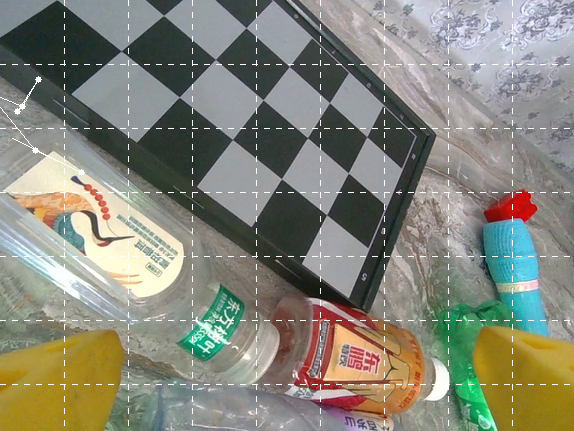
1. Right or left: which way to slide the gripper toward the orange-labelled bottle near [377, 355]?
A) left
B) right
B
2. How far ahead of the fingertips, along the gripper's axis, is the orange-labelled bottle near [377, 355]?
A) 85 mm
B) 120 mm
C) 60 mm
A
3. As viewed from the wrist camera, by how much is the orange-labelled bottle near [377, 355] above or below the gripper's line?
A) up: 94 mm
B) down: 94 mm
B
